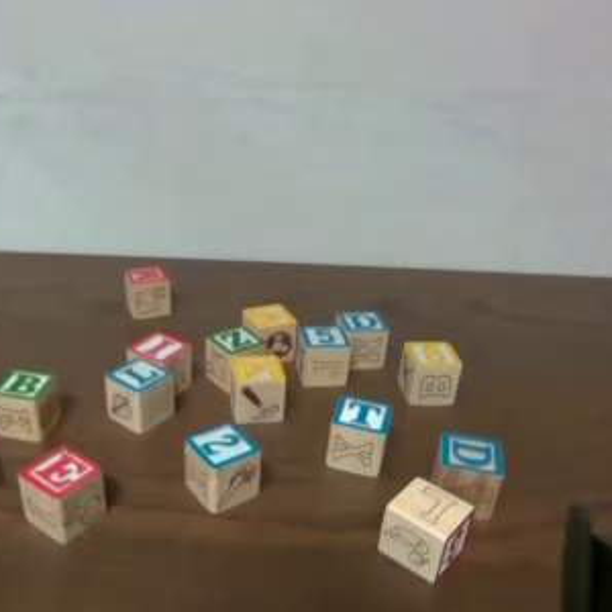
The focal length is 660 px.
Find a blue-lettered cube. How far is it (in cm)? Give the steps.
Position in the image: (223, 455)
Edge pixels: (223, 425), (223, 508)
Span in the image = 508 - 425 = 83 px
Actual span: about 4.3 cm
Distance from the camera = focal length * actual span / span in the image = 660 * 4.3 / 83 = 34.2 cm
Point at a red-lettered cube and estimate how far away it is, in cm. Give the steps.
Position in the image: (60, 480)
Edge pixels: (26, 518), (99, 468)
Span in the image = sqrt((99 - 26)^2 + (518 - 468)^2) = 88 px
Actual span: about 4.5 cm
Distance from the camera = focal length * actual span / span in the image = 660 * 4.5 / 88 = 33.8 cm
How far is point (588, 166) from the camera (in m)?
0.56
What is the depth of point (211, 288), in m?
0.56
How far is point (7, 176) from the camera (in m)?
0.59
